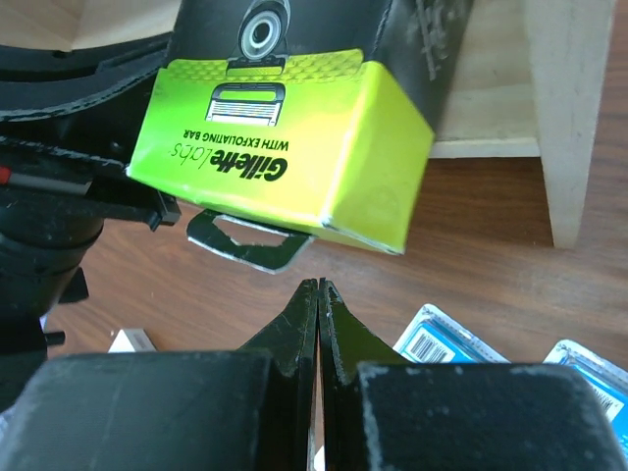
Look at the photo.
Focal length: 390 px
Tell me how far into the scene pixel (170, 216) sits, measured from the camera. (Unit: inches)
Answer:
7.9 in
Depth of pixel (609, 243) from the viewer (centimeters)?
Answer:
28.1 cm
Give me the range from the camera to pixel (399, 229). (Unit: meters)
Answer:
0.123 m
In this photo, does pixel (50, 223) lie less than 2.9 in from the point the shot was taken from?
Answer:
No
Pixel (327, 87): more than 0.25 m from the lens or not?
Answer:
No
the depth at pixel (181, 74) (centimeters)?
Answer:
14.3 cm
